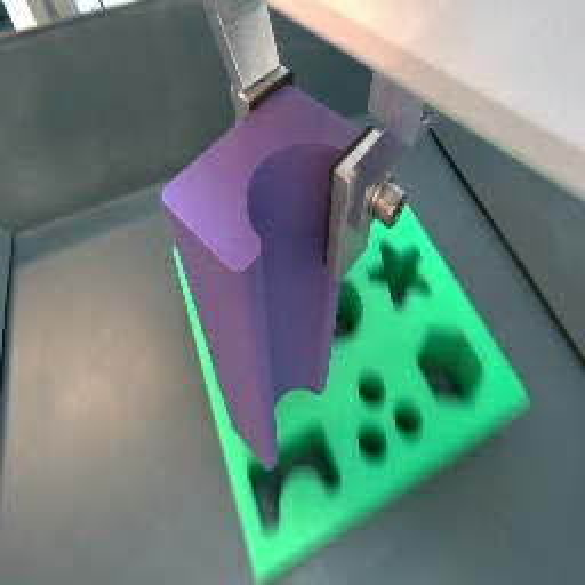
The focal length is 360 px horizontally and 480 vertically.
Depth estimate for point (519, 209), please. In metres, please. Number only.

0.379

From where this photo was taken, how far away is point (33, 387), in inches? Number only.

13.6

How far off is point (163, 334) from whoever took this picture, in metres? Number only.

0.365

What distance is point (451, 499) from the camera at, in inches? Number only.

11.6

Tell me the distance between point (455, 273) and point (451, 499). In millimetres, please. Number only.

177

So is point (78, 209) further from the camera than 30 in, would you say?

No.

